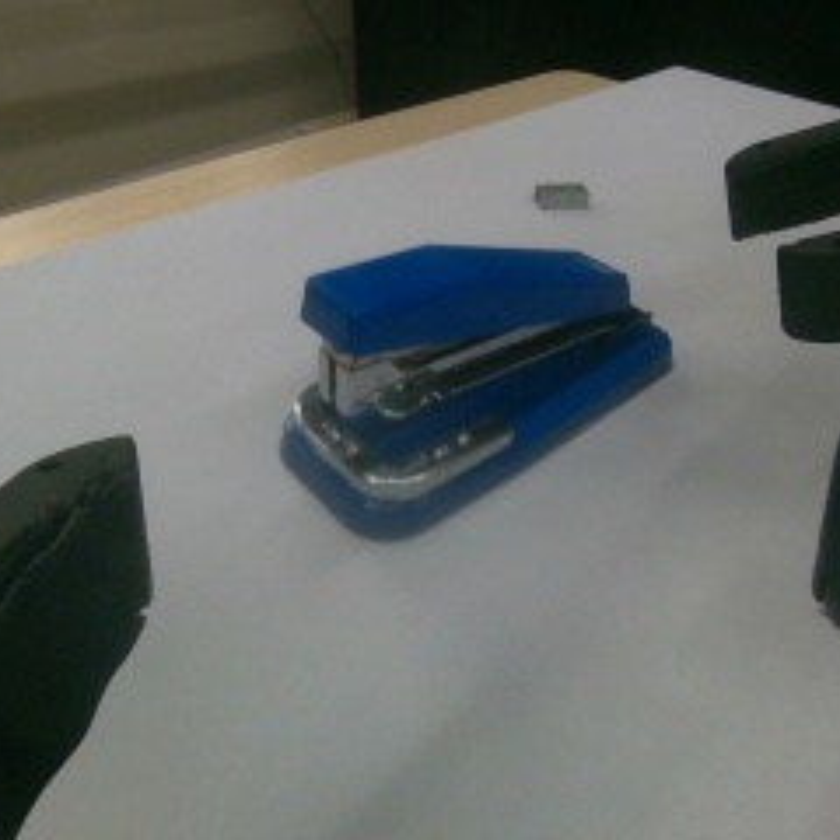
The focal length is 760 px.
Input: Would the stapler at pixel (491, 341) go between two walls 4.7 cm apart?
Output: no
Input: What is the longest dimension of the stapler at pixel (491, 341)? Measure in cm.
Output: 11.1
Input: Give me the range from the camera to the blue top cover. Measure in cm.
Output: 19.2
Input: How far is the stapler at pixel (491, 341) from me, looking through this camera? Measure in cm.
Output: 22.0
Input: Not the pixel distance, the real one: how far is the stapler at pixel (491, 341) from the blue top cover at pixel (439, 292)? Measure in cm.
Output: 3.3
